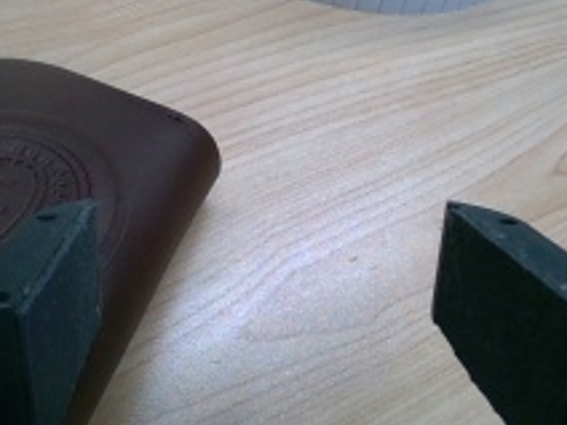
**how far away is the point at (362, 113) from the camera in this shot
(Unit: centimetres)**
21.3 centimetres

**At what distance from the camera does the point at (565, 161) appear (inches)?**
8.5 inches

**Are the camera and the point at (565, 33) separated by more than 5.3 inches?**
yes

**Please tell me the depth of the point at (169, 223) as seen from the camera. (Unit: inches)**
5.4 inches

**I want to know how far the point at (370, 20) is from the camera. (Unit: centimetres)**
25.5 centimetres

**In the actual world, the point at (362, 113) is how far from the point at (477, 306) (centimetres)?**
13.0 centimetres

